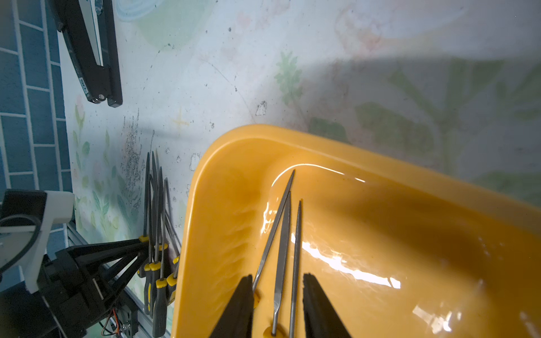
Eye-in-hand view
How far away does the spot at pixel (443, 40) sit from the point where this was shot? 9.7 centimetres
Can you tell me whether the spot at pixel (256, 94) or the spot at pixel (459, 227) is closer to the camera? the spot at pixel (459, 227)
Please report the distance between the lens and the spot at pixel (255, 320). 17.1 centimetres
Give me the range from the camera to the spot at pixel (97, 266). 20.7 centimetres
